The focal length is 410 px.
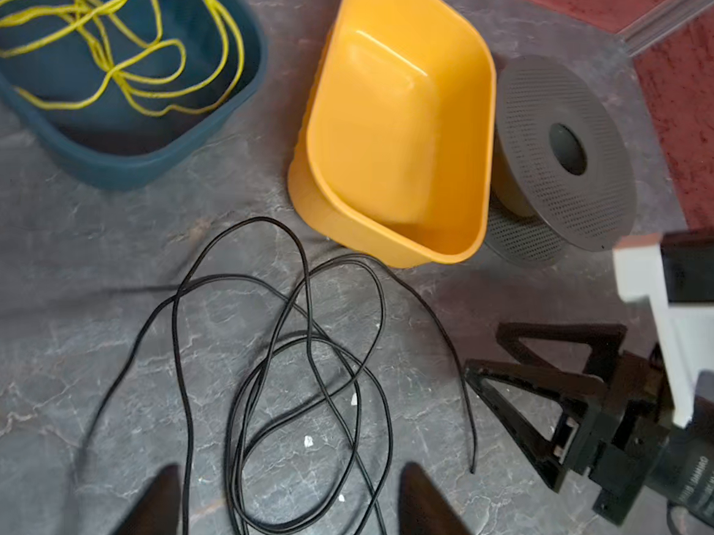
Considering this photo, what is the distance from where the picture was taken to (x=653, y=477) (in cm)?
26.0

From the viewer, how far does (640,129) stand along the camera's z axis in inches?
27.43

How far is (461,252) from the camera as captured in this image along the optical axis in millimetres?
331

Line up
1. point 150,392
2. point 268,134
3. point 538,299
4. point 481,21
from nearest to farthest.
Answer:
point 150,392 → point 268,134 → point 538,299 → point 481,21

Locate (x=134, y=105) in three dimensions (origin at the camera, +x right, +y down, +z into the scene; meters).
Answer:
(-0.162, -0.111, 0.275)

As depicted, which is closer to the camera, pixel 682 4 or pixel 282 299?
pixel 282 299

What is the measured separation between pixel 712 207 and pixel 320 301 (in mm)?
696

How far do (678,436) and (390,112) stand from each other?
12.39 inches

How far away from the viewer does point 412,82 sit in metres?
0.448

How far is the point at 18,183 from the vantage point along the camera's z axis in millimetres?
229

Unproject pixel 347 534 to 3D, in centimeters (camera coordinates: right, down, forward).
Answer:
(-0.9, 17.4, 29.7)

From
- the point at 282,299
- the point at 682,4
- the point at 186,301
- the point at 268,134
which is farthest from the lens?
the point at 682,4

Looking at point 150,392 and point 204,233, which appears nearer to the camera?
point 150,392

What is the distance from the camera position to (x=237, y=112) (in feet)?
1.071

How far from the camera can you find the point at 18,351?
21.2 cm

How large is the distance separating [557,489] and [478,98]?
1.016ft

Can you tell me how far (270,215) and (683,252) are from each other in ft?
0.810

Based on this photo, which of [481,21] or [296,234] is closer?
[296,234]

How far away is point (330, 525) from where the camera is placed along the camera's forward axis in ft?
0.957

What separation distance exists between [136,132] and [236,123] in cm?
8.1

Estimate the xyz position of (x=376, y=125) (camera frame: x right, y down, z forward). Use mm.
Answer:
(16, -130, 406)

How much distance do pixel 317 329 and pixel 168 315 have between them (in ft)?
0.368

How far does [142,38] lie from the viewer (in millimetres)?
290
